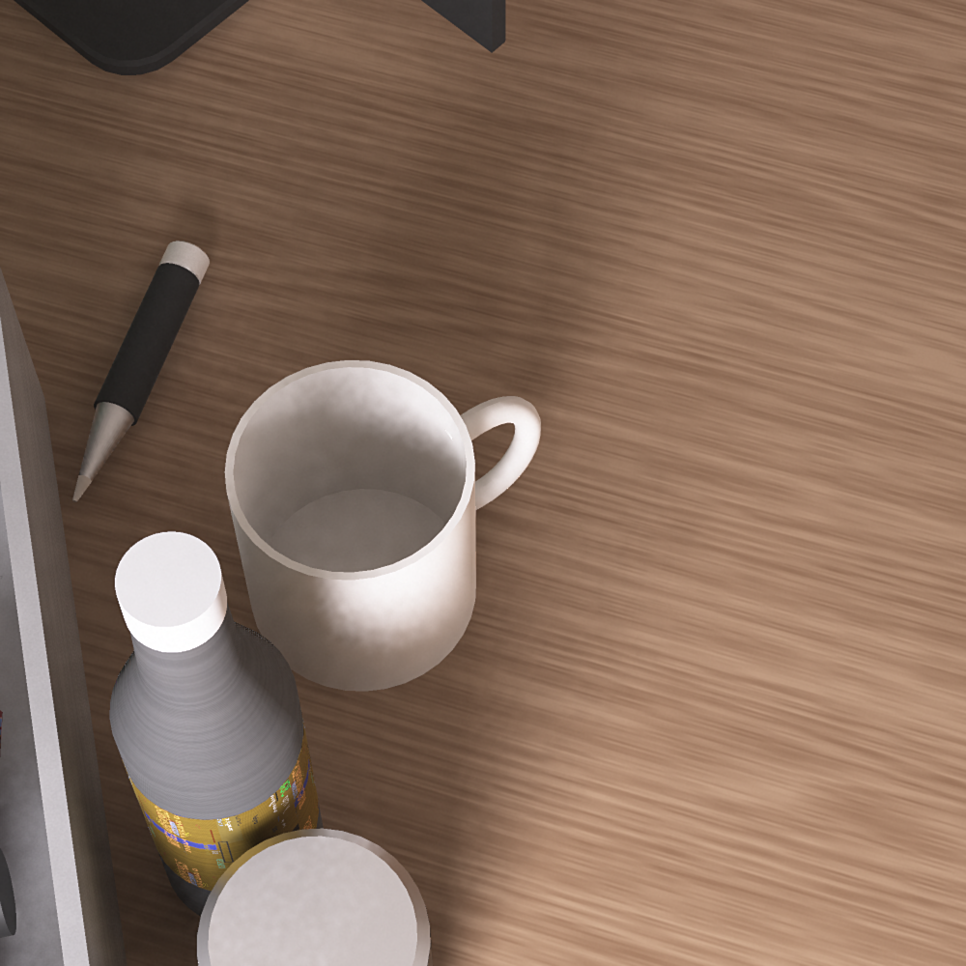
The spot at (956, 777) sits 0.866m from the camera.
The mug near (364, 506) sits 0.915m from the camera.
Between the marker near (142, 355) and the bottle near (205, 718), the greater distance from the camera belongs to the marker.
